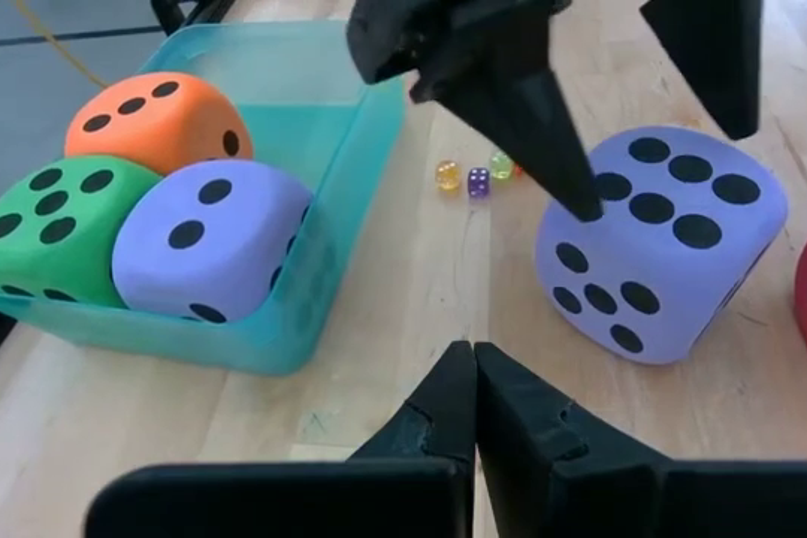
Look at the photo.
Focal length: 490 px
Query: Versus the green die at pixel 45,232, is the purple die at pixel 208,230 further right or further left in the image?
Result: right
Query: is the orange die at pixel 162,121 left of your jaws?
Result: yes
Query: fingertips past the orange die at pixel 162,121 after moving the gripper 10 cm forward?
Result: no
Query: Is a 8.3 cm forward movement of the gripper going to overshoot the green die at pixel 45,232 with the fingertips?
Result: no
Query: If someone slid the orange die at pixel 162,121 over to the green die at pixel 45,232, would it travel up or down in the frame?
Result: down
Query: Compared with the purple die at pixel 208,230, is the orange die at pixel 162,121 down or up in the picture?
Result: up
